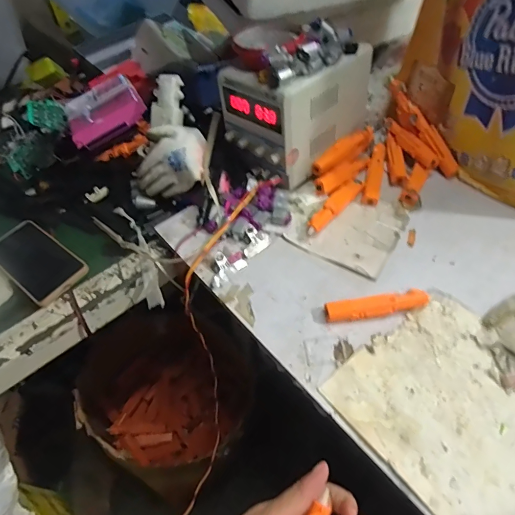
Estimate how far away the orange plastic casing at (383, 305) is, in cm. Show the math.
Endpoints: (324, 314), (429, 297)
True size ≈ 12.8 cm
Apparent size = √((429 − 324)² + (314 − 297)²) = 106 px
Focal length ≈ 390 px
Distance = focal length × true size ÷ apparent size = 390 × 12.8 ÷ 106 = 47.1 cm
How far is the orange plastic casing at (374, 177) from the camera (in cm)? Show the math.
Endpoints: (380, 142), (369, 204)
True size ≈ 9.7 cm
Apparent size = √((380 − 369)² + (204 − 142)²) = 63 px
Distance = focal length × true size ÷ apparent size = 390 × 9.7 ÷ 63 = 60.0 cm
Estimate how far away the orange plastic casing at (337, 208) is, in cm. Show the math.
Endpoints: (308, 234), (360, 182)
True size ≈ 10.5 cm
Apparent size = √((360 − 308)² + (234 − 182)²) = 74 px
Distance = focal length × true size ÷ apparent size = 390 × 10.5 ÷ 74 = 55.3 cm
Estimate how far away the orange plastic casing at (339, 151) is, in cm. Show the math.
Endpoints: (312, 167), (373, 133)
True size ≈ 10.9 cm
Apparent size = √((373 − 312)² + (167 − 133)²) = 70 px
Distance = focal length × true size ÷ apparent size = 390 × 10.9 ÷ 70 = 60.7 cm
